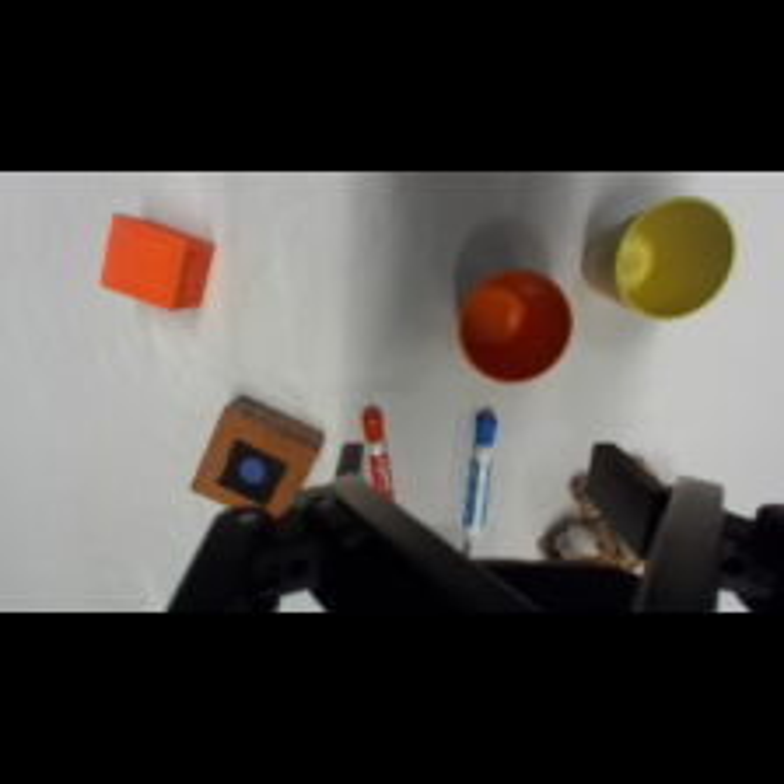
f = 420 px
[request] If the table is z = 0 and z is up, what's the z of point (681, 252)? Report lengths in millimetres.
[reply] ~35 mm.
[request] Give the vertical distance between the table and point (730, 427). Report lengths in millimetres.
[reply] ~0 mm.
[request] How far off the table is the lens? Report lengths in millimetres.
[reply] ~380 mm.
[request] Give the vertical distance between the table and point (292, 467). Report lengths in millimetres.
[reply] ~37 mm.
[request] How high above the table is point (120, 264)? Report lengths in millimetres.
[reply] ~50 mm.
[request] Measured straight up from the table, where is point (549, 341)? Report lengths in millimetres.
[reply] ~54 mm.
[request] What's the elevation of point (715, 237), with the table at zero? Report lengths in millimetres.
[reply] ~67 mm.
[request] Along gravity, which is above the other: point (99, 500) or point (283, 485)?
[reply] Point (283, 485).
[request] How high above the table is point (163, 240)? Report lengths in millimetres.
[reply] ~51 mm.
